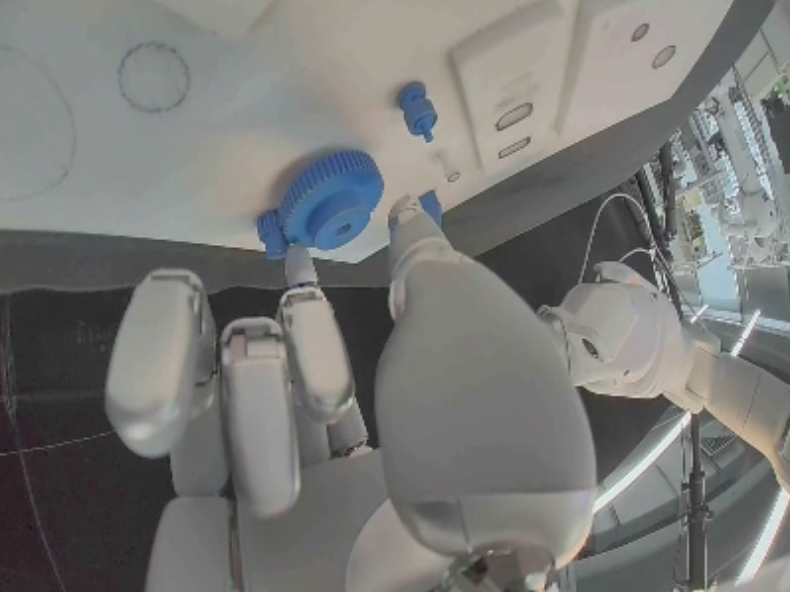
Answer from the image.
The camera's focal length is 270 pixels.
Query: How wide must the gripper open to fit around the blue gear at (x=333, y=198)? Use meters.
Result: About 0.058 meters.
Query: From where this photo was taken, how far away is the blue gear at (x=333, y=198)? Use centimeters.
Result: About 13.4 centimeters.
